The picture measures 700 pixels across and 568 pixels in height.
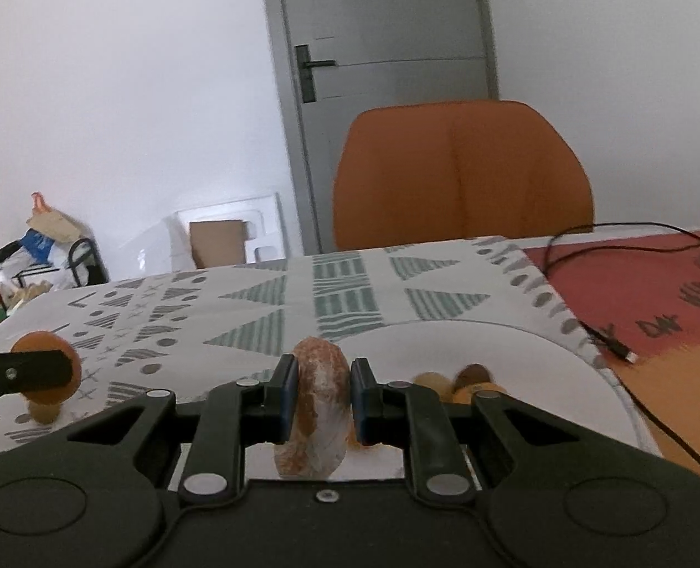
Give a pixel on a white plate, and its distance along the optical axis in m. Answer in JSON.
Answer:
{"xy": [538, 360], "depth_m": 0.231}

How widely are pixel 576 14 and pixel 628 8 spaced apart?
238mm

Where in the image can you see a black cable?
(610,338)

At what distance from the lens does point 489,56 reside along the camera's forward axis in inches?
56.00

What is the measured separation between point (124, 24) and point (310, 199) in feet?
3.721

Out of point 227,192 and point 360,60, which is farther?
point 227,192

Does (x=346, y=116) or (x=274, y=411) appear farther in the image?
(x=346, y=116)

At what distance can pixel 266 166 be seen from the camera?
160.0cm

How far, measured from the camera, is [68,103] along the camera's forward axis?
1408 mm

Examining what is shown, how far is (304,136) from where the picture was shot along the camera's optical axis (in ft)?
5.089

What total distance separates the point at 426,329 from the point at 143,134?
1.675 m

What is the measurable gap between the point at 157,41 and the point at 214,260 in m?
0.973

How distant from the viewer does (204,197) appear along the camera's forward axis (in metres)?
1.643

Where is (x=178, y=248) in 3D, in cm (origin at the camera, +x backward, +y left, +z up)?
(-157.2, 69.4, 14.0)

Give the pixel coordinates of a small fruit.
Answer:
[42,410]

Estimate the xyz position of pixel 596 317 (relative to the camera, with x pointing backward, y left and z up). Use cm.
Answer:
(-32.0, -21.9, -3.2)

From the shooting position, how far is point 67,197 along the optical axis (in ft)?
5.222

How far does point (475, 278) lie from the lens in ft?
1.299

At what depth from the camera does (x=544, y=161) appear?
66.5 centimetres

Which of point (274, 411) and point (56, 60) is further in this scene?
point (56, 60)

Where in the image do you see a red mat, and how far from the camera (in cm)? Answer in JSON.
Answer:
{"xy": [676, 300], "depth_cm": 31.7}
